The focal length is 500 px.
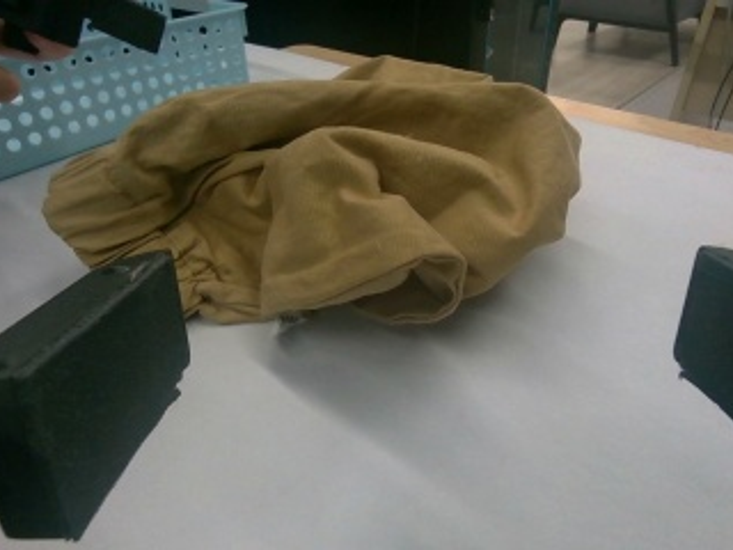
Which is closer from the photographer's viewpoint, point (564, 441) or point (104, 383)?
point (104, 383)

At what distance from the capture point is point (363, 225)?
0.179 meters

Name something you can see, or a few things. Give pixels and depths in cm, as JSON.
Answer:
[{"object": "cloth", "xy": [335, 182], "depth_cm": 18.8}]

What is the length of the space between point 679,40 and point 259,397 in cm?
392.0

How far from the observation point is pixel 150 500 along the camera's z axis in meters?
0.177

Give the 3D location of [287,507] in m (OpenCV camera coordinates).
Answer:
(-0.027, 0.079, 0.171)

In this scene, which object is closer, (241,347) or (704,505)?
(704,505)

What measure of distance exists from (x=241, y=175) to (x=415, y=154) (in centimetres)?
9.4

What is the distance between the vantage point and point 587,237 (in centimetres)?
28.7

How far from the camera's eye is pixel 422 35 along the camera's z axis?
4.747 feet

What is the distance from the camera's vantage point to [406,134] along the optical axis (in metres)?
0.233

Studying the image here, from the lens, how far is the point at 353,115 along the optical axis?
0.232 meters

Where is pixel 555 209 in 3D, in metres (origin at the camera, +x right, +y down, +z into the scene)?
(0.080, -0.028, 0.206)

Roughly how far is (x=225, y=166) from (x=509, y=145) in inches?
5.33

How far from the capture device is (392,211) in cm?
17.6

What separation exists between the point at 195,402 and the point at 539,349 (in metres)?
0.150

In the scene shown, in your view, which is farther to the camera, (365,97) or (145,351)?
(365,97)

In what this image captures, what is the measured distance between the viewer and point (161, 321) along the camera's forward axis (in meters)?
0.081
